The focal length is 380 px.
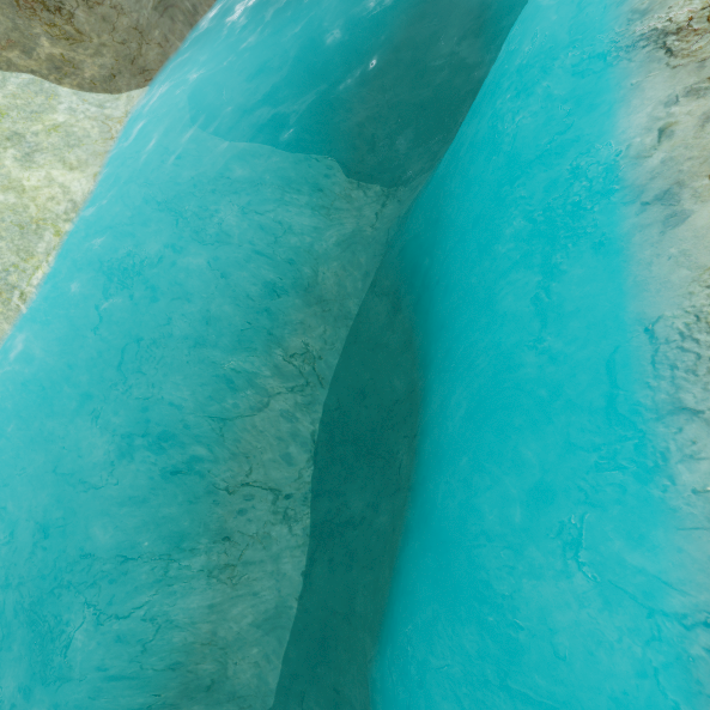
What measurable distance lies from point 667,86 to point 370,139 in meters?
11.2

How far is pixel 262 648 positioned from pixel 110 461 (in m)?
6.26

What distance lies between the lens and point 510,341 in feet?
16.5

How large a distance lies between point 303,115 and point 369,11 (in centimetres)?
490

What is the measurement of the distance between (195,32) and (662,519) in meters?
16.6

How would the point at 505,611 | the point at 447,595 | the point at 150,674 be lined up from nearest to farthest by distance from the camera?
the point at 505,611 < the point at 447,595 < the point at 150,674

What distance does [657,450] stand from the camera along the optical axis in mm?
3399

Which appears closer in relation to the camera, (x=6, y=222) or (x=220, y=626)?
(x=220, y=626)

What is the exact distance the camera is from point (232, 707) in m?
9.74

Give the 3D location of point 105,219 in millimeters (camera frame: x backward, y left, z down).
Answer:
(-10926, 6963, -3776)

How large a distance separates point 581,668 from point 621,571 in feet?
3.21

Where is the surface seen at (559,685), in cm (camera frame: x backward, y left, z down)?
(-351, -193, 312)

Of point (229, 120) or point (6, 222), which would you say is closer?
point (6, 222)

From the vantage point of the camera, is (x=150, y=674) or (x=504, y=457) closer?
(x=504, y=457)

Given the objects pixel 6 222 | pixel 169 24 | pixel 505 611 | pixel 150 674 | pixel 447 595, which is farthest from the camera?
pixel 169 24

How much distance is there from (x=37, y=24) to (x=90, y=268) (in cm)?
844

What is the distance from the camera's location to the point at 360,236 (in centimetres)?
1204

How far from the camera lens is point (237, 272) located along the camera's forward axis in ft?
36.5

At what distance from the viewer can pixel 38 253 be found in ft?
34.8

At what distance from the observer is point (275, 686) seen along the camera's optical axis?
9778 millimetres

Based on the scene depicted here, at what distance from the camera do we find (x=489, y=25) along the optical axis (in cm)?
1254

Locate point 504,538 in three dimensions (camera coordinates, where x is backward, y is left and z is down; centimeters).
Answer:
(-434, -173, 211)

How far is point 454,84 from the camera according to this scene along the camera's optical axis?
13.6 meters
